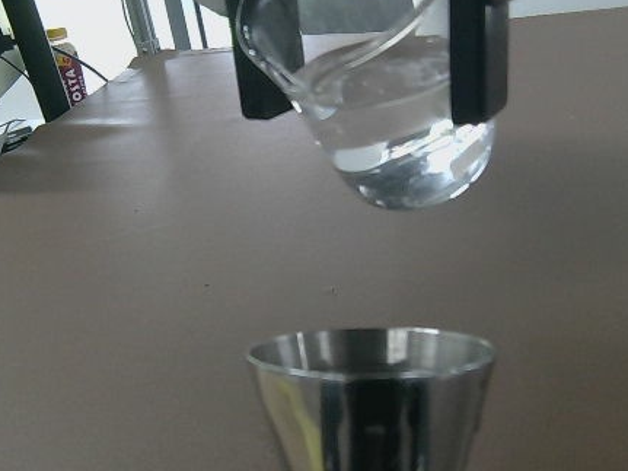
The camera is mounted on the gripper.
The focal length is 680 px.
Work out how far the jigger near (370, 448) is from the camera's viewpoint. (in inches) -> That's 4.4in.
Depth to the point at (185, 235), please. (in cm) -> The depth is 57.2cm.
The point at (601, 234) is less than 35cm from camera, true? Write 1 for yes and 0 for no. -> 0
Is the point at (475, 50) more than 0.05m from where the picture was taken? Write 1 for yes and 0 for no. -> 1
